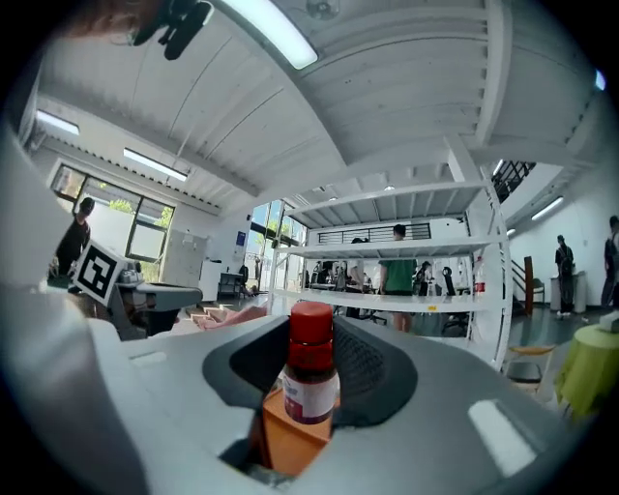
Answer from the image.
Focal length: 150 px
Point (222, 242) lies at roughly 150.6 inches from the camera.
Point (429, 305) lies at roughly 28.0 inches from the camera.
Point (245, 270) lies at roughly 167.2 inches from the camera.
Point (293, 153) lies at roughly 72.9 inches from the camera.
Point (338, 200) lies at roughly 47.8 inches from the camera.
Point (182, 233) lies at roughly 101.8 inches from the camera.
